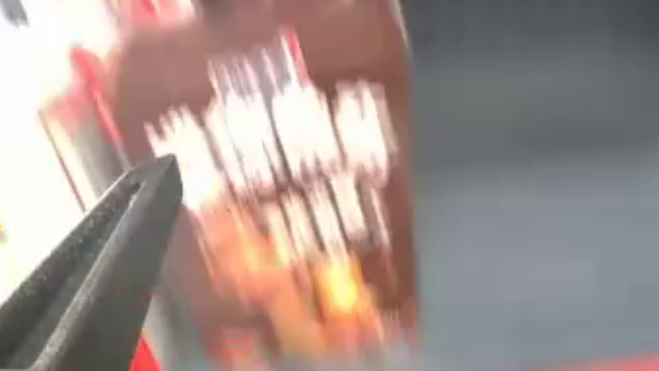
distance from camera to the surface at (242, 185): 22 cm
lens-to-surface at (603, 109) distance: 41 cm
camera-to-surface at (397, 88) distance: 21 cm
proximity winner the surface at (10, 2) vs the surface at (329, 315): The surface at (10, 2)
